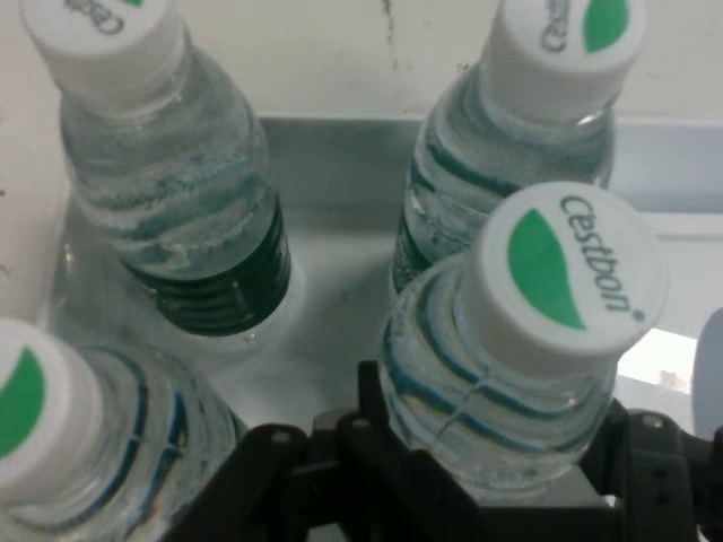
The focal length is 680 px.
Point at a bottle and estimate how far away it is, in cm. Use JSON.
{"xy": [523, 121], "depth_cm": 15.7}
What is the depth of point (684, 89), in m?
0.352
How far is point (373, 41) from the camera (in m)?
0.363
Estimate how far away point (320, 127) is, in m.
0.274
